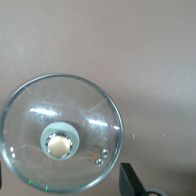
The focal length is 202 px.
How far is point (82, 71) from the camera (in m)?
0.383
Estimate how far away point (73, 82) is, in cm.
38.6
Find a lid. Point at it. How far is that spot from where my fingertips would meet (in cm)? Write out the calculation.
Where the fingertips would meet: at (60, 173), depth ~ 16.4 cm
Lid: at (61, 111), depth ~ 39.2 cm
Ahead = object depth - fingertip depth = 39.2 - 16.4 = 22.8 cm
Right of the fingertips ~ -1.3 cm
Down from the fingertips ~ -3.5 cm
Straight-line distance = sqrt(ahead**2 + right**2 + down**2) = sqrt(22.8**2 + (-1.3)**2 + (-3.5)**2) = 23.1 cm
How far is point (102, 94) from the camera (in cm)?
38.8
